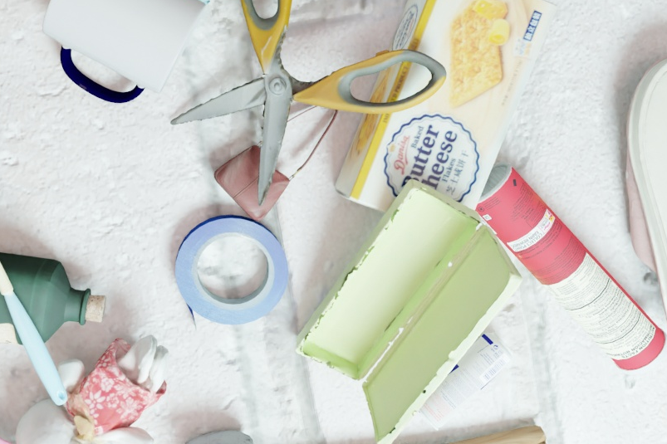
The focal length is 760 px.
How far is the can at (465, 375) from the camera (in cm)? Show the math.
Edge pixels: (500, 344), (426, 421)
Real span ≈ 9.3 cm
Span in the image = √((500 − 426)² + (421 − 344)²) = 107 px
Depth = focal length × real span / span in the image = 760 × 9.3 / 107 = 66.1 cm
